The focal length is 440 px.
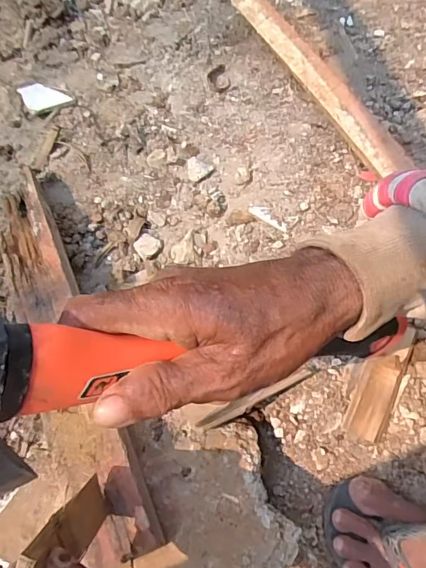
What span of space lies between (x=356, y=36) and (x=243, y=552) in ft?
2.471

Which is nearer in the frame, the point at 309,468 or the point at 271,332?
the point at 271,332

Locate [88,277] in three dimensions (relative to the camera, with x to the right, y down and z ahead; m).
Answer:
(-0.167, -0.009, 0.588)

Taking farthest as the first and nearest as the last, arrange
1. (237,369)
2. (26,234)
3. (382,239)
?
(26,234)
(382,239)
(237,369)

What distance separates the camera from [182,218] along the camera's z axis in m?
0.608

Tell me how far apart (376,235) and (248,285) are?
7.9 centimetres

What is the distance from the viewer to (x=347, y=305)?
0.716 ft

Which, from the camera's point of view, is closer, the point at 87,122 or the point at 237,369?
the point at 237,369

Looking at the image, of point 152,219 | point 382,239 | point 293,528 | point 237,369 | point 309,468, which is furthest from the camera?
point 152,219

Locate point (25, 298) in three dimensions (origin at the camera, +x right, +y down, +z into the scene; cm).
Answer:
(-20.9, 1.6, 48.9)

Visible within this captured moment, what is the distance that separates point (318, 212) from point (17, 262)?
1.275 ft

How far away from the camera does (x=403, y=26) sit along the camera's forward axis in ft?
2.388

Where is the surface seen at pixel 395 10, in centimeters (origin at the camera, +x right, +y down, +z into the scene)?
(30.9, -46.4, 74.0)

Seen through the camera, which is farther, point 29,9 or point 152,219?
point 29,9

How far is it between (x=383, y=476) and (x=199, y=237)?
35.1 cm

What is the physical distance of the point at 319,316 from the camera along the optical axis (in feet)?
0.694

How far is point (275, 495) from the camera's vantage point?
483 mm

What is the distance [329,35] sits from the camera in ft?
2.291

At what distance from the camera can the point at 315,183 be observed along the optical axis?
609mm

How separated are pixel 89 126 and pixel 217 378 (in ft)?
1.878

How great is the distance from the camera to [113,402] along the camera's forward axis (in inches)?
7.98

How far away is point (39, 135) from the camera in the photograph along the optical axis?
2.197ft

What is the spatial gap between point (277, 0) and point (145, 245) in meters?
0.512
